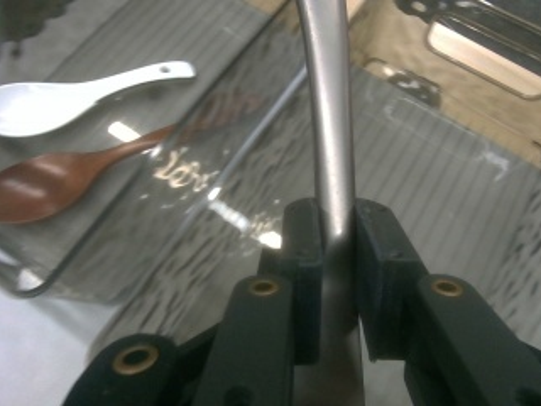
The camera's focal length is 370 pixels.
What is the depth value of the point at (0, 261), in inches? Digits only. 9.2
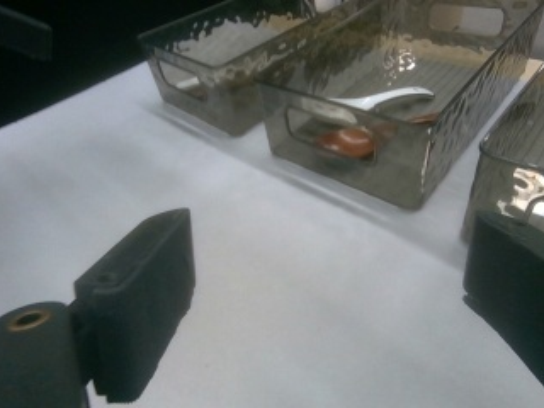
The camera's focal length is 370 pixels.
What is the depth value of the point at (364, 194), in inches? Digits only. 11.4
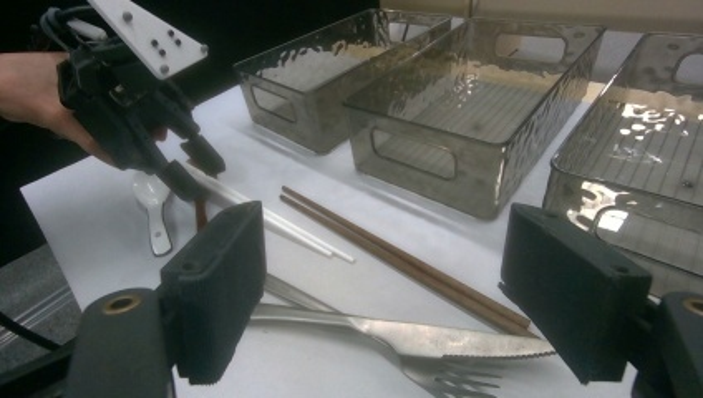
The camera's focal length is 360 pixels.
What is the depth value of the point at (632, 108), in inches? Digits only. 15.0
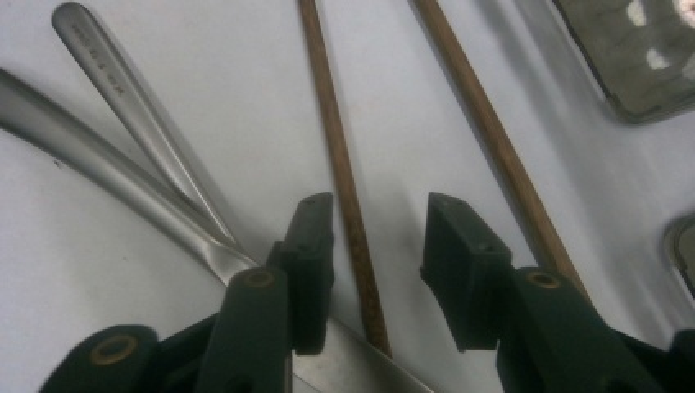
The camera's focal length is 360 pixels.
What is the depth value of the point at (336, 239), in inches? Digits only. 4.7
